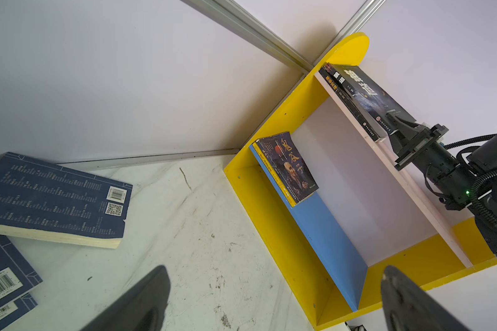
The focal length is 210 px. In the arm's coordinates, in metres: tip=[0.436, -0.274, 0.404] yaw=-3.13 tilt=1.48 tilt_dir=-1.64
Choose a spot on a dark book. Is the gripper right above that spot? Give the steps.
Dark book: pixel (44, 201)
Going straight down, the gripper lands: below the picture
Error right in the picture ≈ -0.188 m
Error up in the picture ≈ 0.200 m
Picture right, in the arm's axes = (cos(yaw), sin(yaw)) = (cos(-3.13), sin(-3.13)) = (-1.000, -0.012)
Picture up, in the arm's axes = (-sin(yaw), cos(yaw)) = (0.012, -1.000)
Move = error right × picture right + error up × picture up = -0.188 × (-1.000, -0.012) + 0.200 × (0.012, -1.000) = (0.190, -0.198) m
Goal = tip + move = (0.436, -0.274) + (0.190, -0.198) = (0.626, -0.472) m
Distance to move = √(0.190² + (-0.198)²) = 0.274 m
Lined up (within 0.02 m)? 0.274 ≥ 0.02, so no
